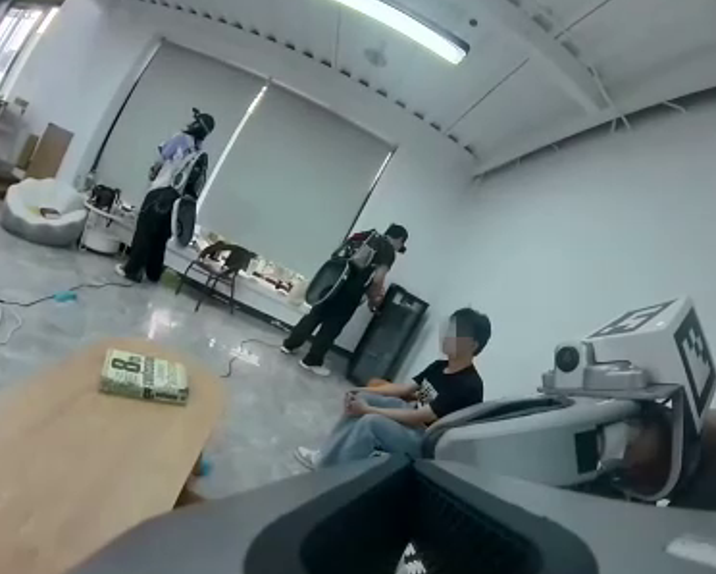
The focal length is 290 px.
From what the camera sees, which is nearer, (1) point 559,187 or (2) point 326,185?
(1) point 559,187

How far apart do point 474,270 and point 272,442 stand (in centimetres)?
211.4

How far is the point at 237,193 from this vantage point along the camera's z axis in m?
3.42

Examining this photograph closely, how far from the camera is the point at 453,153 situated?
3.36m

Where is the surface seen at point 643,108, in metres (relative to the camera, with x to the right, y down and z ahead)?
(1.781, -1.242, 1.189)

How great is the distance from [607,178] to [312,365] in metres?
2.80

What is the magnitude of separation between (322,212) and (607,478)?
3.58m

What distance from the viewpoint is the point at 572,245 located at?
1.47 metres

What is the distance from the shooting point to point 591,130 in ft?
5.41

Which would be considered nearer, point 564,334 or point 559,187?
point 564,334

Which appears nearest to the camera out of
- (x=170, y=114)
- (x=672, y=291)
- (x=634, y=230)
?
(x=672, y=291)

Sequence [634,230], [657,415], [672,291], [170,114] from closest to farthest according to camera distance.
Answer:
[657,415], [672,291], [634,230], [170,114]

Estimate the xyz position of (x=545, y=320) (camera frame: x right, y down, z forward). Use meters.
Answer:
(1.073, 0.181, 1.438)

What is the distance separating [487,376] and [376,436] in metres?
0.94

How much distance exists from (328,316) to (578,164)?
7.933 ft

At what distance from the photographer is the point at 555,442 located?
0.10 m

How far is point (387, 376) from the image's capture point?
282.4 centimetres

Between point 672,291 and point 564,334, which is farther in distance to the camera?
point 564,334

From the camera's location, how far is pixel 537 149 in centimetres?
227.2

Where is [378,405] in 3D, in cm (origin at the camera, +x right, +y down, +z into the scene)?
(8.7, 56.9, 132.1)

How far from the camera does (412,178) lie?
3.37 meters

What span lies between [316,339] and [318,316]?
227mm

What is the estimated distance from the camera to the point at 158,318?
2202 millimetres
